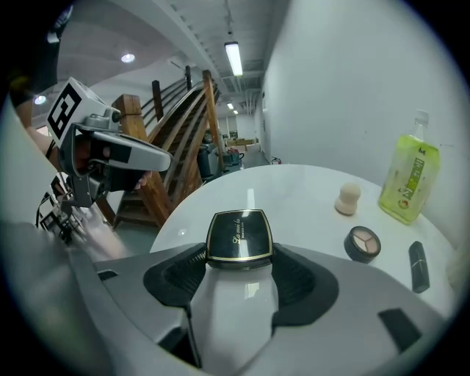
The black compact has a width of 0.062 metres.
